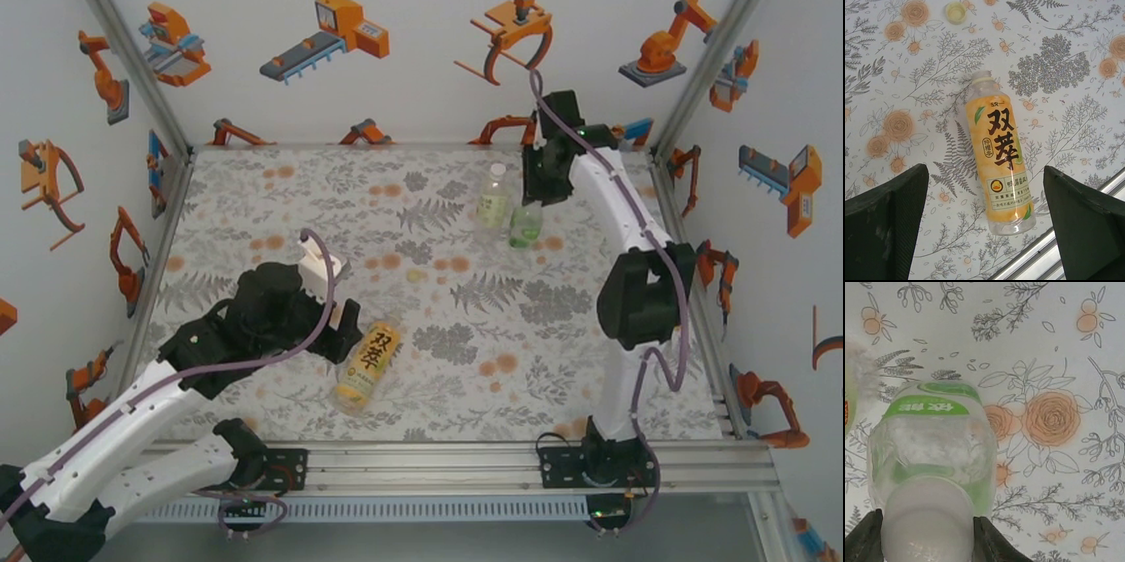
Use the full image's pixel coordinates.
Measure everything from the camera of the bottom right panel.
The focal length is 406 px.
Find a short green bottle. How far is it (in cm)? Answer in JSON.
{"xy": [933, 454], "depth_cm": 18.0}
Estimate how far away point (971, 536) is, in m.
0.14
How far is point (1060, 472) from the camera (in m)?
0.29
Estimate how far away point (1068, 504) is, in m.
0.30
